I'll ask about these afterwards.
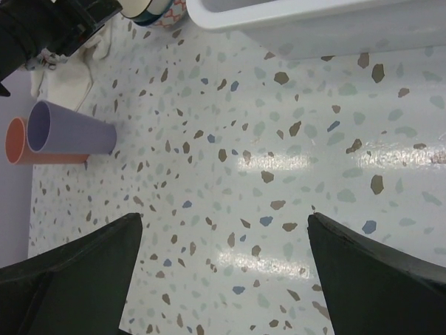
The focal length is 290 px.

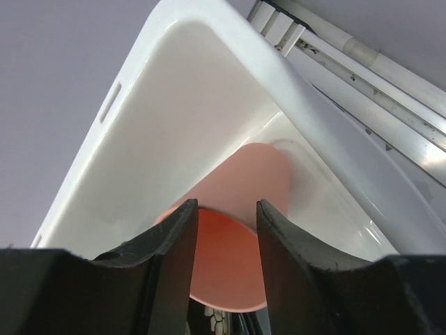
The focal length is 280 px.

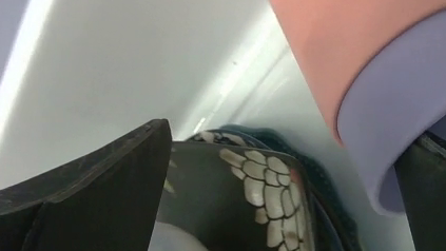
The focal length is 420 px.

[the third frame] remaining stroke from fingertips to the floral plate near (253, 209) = 0.014 meters.
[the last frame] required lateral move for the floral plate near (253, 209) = Left.
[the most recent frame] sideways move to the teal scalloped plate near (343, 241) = Right by 0.031 meters.
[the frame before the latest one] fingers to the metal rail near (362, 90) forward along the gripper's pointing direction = 0.143 meters.
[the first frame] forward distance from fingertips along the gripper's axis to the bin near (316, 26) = 0.177 meters.
